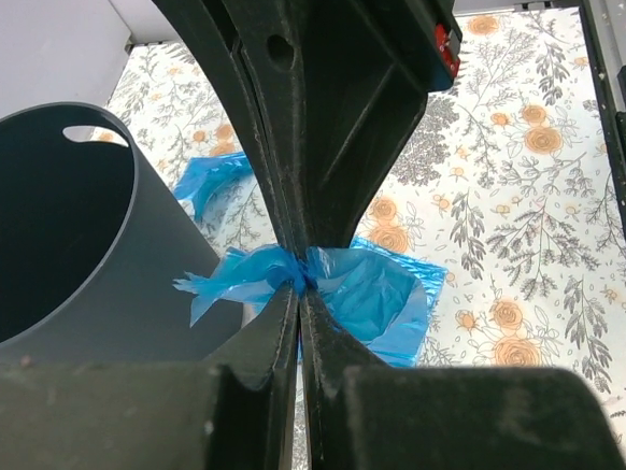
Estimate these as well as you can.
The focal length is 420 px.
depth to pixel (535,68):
0.55 m
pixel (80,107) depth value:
0.30 m
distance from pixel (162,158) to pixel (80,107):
0.31 m
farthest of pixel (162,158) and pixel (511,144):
pixel (162,158)
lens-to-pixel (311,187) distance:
0.14 m
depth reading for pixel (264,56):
0.11 m
